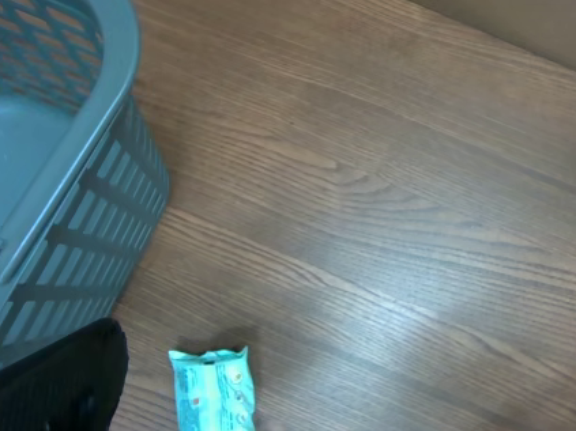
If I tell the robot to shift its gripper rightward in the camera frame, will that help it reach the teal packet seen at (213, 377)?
no
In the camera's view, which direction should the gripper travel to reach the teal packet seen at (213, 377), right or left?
left
